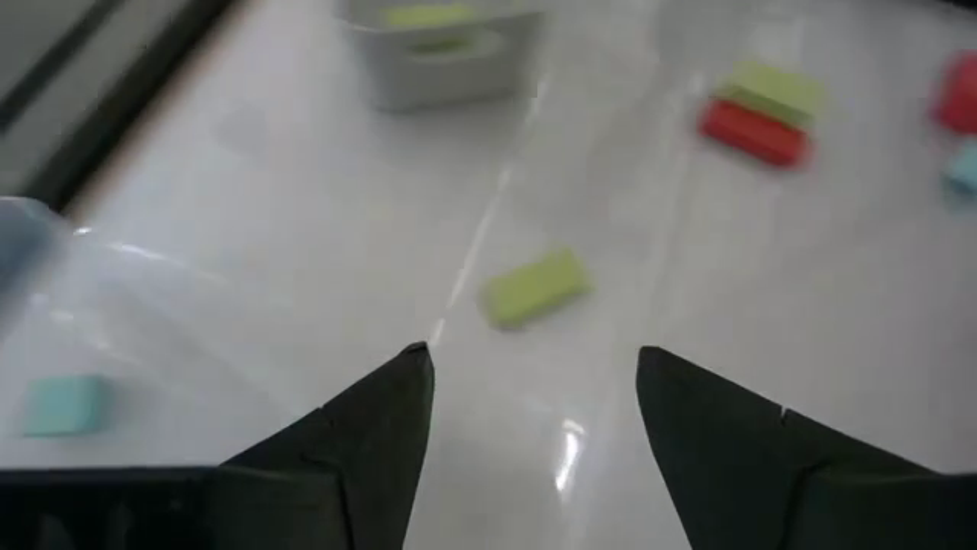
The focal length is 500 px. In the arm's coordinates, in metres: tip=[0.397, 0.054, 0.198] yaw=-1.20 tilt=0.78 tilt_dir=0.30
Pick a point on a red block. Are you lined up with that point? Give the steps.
Red block: pixel (744, 129)
Where the gripper would land if lowered vertically: (488, 451)
Gap right in the picture ≈ 0.177 m
Gap up in the picture ≈ 0.213 m
Picture right, in the arm's axes = (cos(yaw), sin(yaw)) = (cos(-1.20), sin(-1.20)) = (0.362, -0.932)
Picture up, in the arm's axes = (-sin(yaw), cos(yaw)) = (0.932, 0.362)
Move = gap right * picture right + gap up * picture up = 0.177 * (0.362, -0.932) + 0.213 * (0.932, 0.362) = (0.263, -0.088) m
New position = tip + move = (0.397, 0.054) + (0.263, -0.088) = (0.660, -0.034) m
Distance to move = sqrt(0.263^2 + (-0.088)^2) = 0.277 m
Lined up (within 0.02 m)? 0.277 >= 0.02, so no
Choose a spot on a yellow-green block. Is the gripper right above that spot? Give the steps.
Yellow-green block: pixel (771, 90)
Where the gripper would land if lowered vertically: (488, 451)
Gap right in the picture ≈ 0.192 m
Gap up in the picture ≈ 0.233 m
Picture right, in the arm's axes = (cos(yaw), sin(yaw)) = (cos(-1.20), sin(-1.20)) = (0.362, -0.932)
Picture up, in the arm's axes = (-sin(yaw), cos(yaw)) = (0.932, 0.362)
Move = gap right * picture right + gap up * picture up = 0.192 * (0.362, -0.932) + 0.233 * (0.932, 0.362) = (0.287, -0.095) m
New position = tip + move = (0.397, 0.054) + (0.287, -0.095) = (0.684, -0.041) m
Distance to move = sqrt(0.287^2 + (-0.095)^2) = 0.302 m
Lined up (within 0.02 m)? 0.302 >= 0.02, so no
